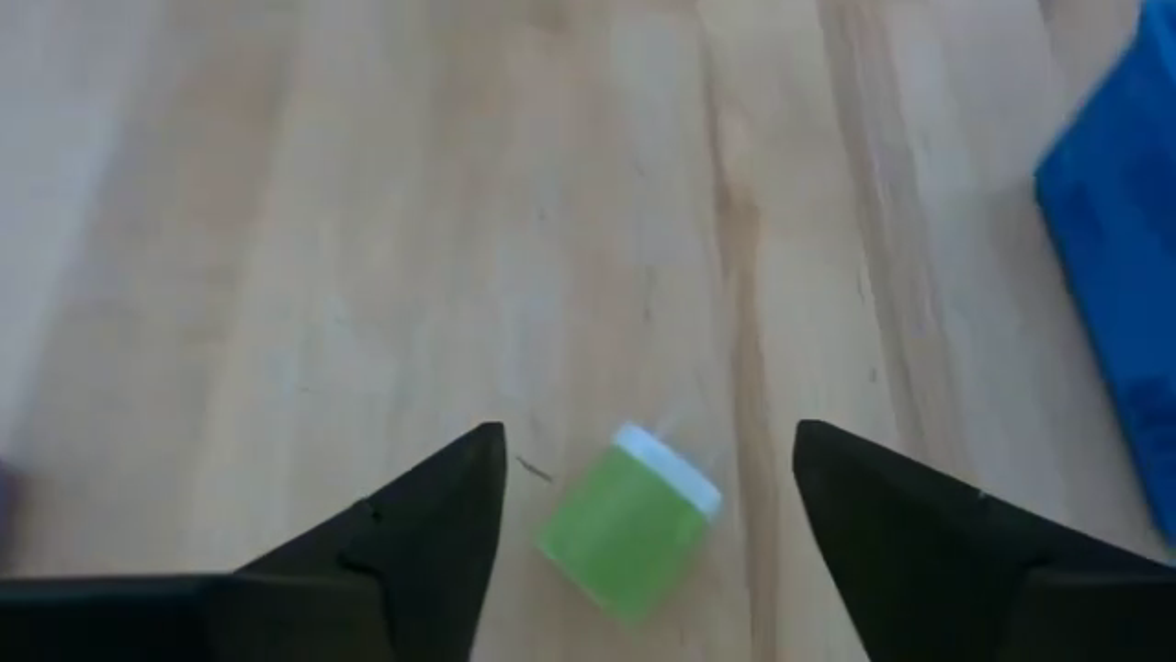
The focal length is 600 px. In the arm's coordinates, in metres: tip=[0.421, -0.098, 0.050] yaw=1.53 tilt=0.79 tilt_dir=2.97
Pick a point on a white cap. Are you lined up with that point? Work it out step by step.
White cap: at (669, 469)
Spot straight below the gripper: (627, 467)
Gap right in the image ≈ 0.009 m
Gap up in the image ≈ 0.000 m
Image right, in the arm's axes = (cos(yaw), sin(yaw)) = (cos(1.53), sin(1.53)) = (0.041, 0.999)
Image up, in the arm's axes = (-sin(yaw), cos(yaw)) = (-0.999, 0.041)
Move = gap right · image right + gap up · image up = 0.009 · (0.041, 0.999) + 0.000 · (-0.999, 0.041) = (0.000, 0.009) m
Target = tip + move = (0.421, -0.098) + (0.000, 0.009) = (0.421, -0.089) m
Length of the move = √(0.000² + 0.009²) = 0.009 m
Lined up (within 0.02 m)? 0.009 < 0.02, so yes
